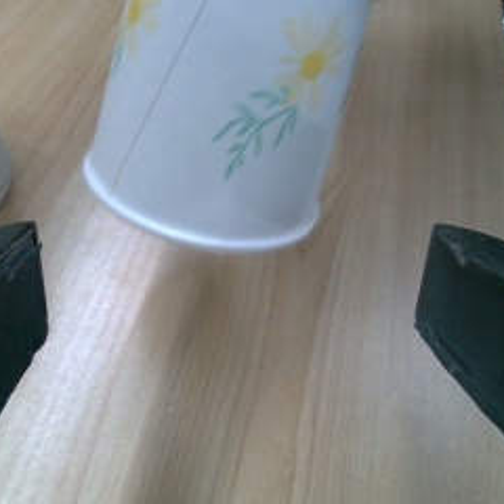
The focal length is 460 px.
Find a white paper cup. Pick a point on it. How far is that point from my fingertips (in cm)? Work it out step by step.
Where the fingertips would meet: at (242, 282), depth ≈ 11.4 cm
White paper cup: at (208, 160), depth ≈ 11.2 cm
Ahead = object depth - fingertip depth = 11.2 - 11.4 = -0.2 cm
Right of the fingertips ≈ -0.8 cm
Down from the fingertips ≈ -3.0 cm
Total distance = √(ahead² + right² + down²) = √((-0.2)² + (-0.8)² + (-3.0)²) = 3.1 cm
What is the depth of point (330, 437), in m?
0.16
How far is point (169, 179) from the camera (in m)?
0.12
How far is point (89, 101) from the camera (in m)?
0.24
